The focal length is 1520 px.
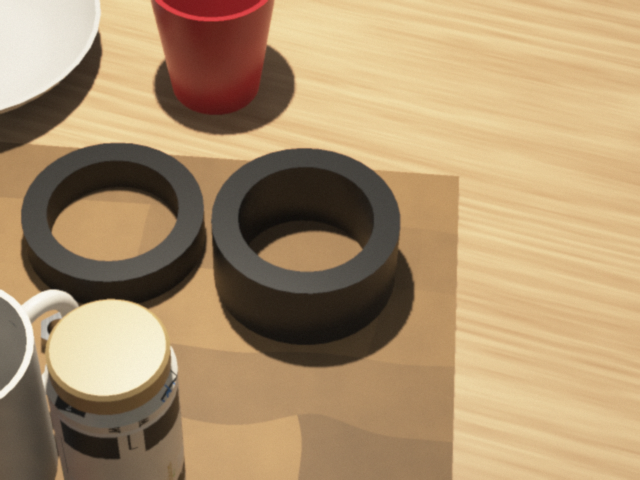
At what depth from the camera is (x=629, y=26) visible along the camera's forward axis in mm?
1020

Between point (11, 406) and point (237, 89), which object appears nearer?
point (11, 406)

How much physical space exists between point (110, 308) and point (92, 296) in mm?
151

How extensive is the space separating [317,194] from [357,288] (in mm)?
86

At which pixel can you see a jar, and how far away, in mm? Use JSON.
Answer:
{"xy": [114, 394], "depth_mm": 675}

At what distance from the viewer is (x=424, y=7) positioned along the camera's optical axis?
1.026m

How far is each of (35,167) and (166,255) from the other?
0.407ft

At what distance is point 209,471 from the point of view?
79.4 centimetres

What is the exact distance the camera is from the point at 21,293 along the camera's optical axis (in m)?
0.864

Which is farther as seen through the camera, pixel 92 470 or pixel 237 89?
pixel 237 89

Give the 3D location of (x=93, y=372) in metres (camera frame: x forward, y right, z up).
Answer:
(0.682, -0.102, -0.060)

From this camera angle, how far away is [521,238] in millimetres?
900

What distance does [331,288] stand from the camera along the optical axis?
2.663ft

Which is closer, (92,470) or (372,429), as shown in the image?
(92,470)

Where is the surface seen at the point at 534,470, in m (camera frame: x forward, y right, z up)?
(0.800, 0.113, -0.122)

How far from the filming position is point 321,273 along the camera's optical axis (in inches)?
32.20

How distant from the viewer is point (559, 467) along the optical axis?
0.802 metres

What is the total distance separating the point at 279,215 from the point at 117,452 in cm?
23.3
